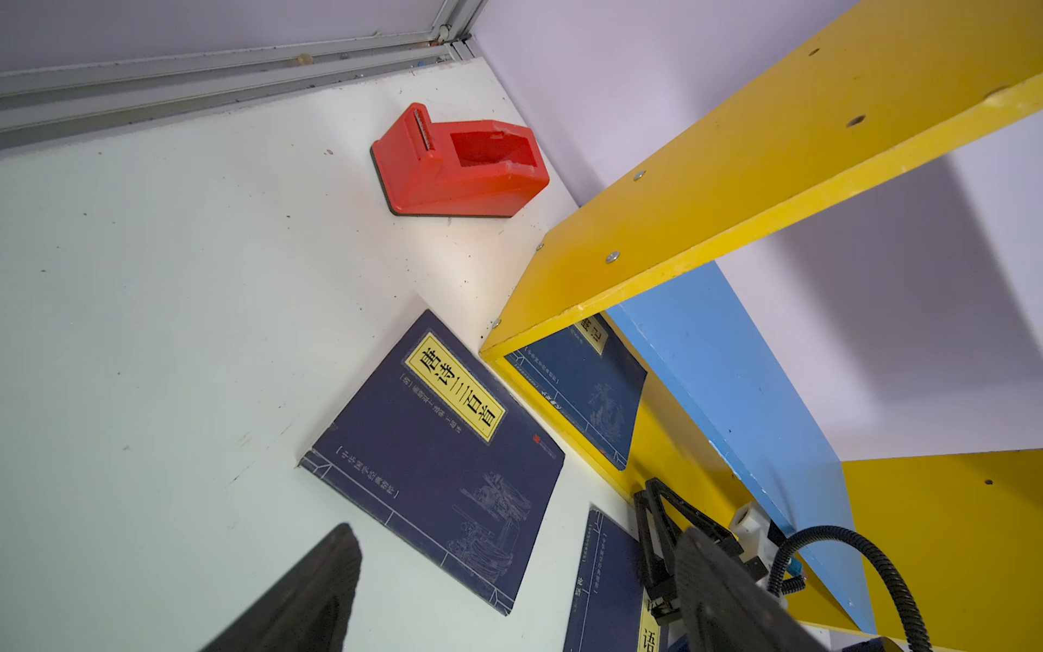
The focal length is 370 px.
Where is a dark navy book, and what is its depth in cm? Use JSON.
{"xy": [432, 451], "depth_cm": 28.0}
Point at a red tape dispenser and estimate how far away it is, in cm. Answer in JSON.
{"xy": [451, 168], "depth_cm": 30.6}
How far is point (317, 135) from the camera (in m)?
0.30
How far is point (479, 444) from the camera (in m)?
0.31
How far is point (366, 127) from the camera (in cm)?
33.3
